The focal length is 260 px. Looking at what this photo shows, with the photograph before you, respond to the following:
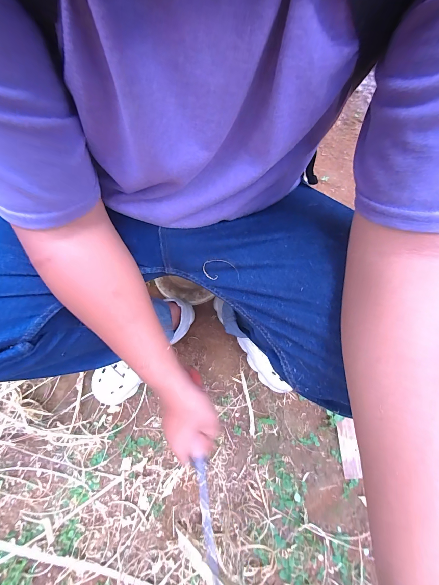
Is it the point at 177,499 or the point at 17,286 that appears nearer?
the point at 17,286

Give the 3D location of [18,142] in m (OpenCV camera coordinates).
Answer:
(-0.137, -0.102, 0.178)

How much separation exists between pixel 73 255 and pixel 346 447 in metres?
0.635

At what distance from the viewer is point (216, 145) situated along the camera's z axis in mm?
217

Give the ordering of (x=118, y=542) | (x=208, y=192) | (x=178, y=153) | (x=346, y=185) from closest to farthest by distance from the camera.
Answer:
(x=178, y=153)
(x=208, y=192)
(x=118, y=542)
(x=346, y=185)

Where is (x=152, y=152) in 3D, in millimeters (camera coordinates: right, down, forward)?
(-52, -110, 204)

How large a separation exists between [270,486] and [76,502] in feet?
1.254

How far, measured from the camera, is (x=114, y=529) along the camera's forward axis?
49.1 centimetres

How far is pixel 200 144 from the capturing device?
0.705 feet

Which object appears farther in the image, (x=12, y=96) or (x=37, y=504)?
(x=37, y=504)

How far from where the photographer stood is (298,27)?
0.147 metres

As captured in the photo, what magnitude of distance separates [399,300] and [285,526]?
0.565 meters

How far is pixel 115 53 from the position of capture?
14.9 cm

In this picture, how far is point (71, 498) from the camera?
50.7cm

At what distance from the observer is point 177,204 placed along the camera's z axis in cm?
28.2

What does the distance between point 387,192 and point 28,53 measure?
247 mm

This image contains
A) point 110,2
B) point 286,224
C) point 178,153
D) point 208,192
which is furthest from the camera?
point 286,224

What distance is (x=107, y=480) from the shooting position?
52.0cm

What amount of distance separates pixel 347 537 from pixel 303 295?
562mm

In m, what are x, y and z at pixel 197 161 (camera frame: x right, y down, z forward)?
(-0.019, -0.113, 0.225)

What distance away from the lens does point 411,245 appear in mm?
192

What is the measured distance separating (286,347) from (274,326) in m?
0.028

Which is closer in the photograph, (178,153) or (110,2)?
(110,2)
